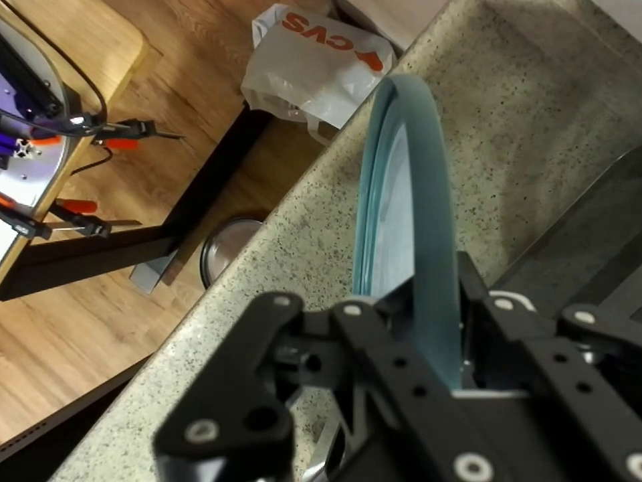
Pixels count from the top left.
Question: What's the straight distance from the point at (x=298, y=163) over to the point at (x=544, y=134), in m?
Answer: Approximately 0.978 m.

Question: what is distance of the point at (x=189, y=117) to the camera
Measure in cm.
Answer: Approximately 148.7 cm.

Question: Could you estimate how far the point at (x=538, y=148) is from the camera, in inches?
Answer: Approximately 19.7 in.

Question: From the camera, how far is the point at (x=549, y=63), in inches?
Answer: Approximately 19.3 in.

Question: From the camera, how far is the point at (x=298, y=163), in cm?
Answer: Approximately 142.4 cm.

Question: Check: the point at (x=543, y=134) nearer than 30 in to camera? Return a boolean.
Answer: True

